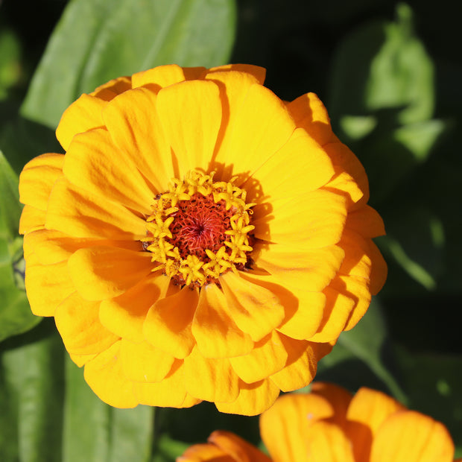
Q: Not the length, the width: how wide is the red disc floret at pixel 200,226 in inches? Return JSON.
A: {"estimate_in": 0.6}
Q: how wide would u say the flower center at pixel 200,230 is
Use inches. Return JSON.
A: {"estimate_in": 0.9}
